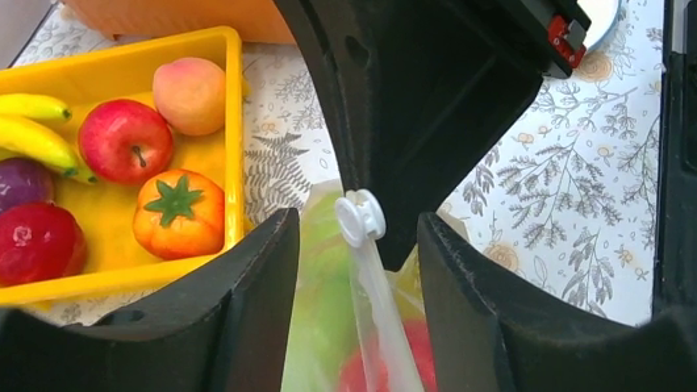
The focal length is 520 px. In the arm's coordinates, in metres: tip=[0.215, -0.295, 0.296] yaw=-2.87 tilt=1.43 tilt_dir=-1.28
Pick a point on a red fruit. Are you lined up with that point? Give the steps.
Red fruit: at (34, 241)
Spot straight below the gripper: (359, 229)
Error right in the picture ≈ -0.289 m
Error up in the picture ≈ 0.093 m (measured parallel to the ground, though from here the point appears below the landing spot)
Picture right, in the arm's axes = (cos(yaw), sin(yaw)) = (cos(-2.87), sin(-2.87)) = (-0.963, -0.268)
Picture up, in the arm's axes = (-sin(yaw), cos(yaw)) = (0.268, -0.963)
Move = error right × picture right + error up × picture up = -0.289 × (-0.963, -0.268) + 0.093 × (0.268, -0.963) = (0.303, -0.012) m
New position = tip + move = (0.215, -0.295) + (0.303, -0.012) = (0.518, -0.307) m
Distance to move = √(0.303² + (-0.012)²) = 0.303 m
Lined up (within 0.02 m)? 0.303 ≥ 0.02, so no
